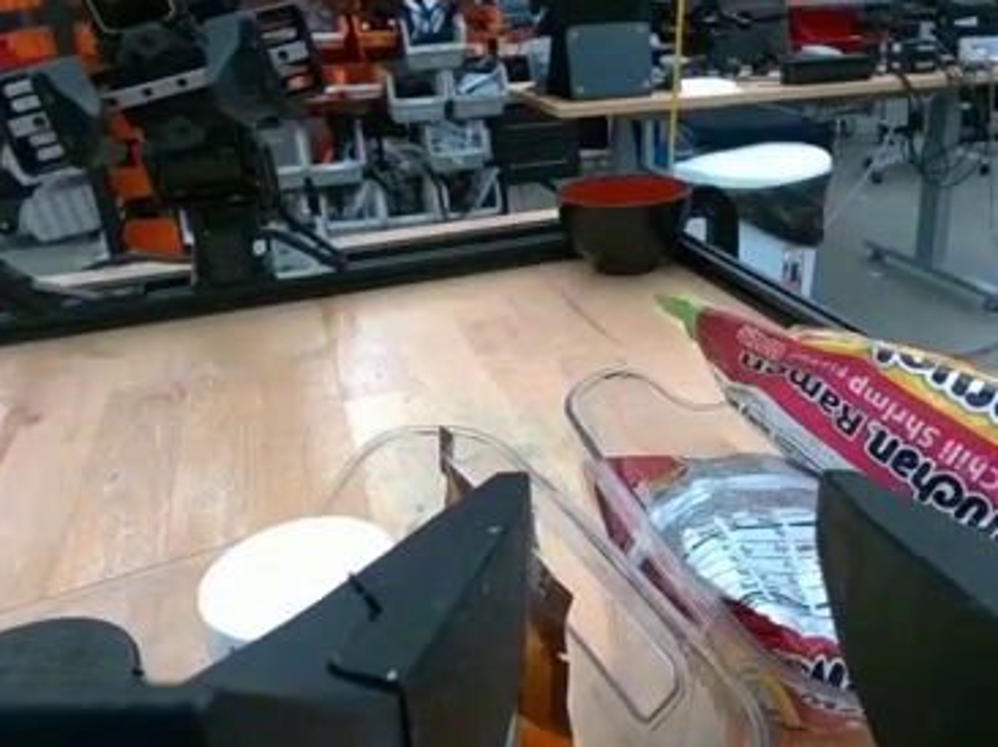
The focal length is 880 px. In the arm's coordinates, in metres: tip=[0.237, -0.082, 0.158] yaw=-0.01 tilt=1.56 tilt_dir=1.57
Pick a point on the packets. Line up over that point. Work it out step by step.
Packets: pixel (939, 434)
Spot straight below the gripper: below the image
Offset right in the image ≈ 0.072 m
Offset up in the image ≈ 0.094 m
Image right, in the arm's axes = (cos(yaw), sin(yaw)) = (cos(-0.01), sin(-0.01)) = (1.000, -0.010)
Image up, in the arm's axes = (-sin(yaw), cos(yaw)) = (0.010, 1.000)
Move = offset right * image right + offset up * image up = 0.072 * (1.000, -0.010) + 0.094 * (0.010, 1.000) = (0.073, 0.093) m
Target = tip + move = (0.237, -0.082) + (0.073, 0.093) = (0.310, 0.011) m
Distance to move = sqrt(0.073^2 + 0.093^2) = 0.118 m
Lined up to begin with (within 0.02 m)? 0.118 >= 0.02, so no
